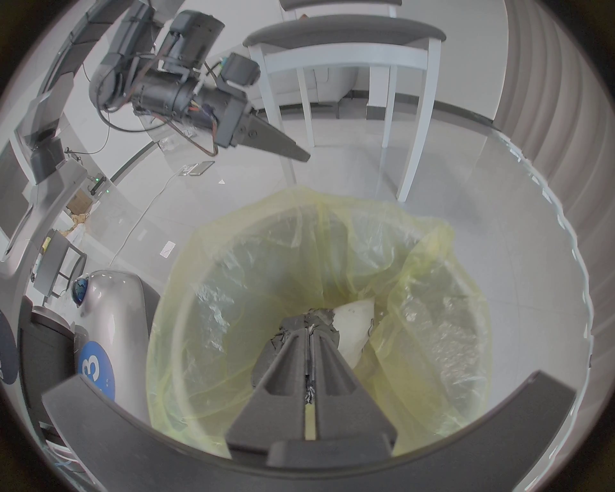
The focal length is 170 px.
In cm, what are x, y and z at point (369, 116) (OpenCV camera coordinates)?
(40.3, -83.8, 85.7)

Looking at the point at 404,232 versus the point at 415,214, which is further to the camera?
the point at 415,214

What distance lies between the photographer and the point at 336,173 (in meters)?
0.571

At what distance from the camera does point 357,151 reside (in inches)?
25.31

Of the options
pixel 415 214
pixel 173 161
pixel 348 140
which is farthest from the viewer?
pixel 173 161

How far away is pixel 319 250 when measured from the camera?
16.5 centimetres

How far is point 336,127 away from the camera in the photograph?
842 mm

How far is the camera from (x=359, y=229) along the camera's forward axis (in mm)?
134

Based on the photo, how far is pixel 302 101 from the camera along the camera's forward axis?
1.796ft

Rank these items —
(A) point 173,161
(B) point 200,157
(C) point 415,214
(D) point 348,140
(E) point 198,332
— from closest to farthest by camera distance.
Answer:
(E) point 198,332, (C) point 415,214, (D) point 348,140, (B) point 200,157, (A) point 173,161

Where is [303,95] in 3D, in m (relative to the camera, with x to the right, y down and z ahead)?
(-0.014, -0.609, 0.525)

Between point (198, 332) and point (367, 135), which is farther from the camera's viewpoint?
point (367, 135)

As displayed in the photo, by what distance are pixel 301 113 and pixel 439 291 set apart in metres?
1.502

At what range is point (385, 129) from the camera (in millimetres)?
577

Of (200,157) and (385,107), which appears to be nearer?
(385,107)

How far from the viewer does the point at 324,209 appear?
144 millimetres

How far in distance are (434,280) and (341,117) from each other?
1243 millimetres

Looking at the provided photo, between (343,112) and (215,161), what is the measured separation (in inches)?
38.08

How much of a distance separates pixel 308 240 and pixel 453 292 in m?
0.128

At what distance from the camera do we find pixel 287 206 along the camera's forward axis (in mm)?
146

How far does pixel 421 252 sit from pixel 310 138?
30.68 inches

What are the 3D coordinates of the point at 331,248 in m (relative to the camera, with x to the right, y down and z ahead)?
(0.024, 0.001, 0.160)

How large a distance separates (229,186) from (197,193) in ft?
0.596
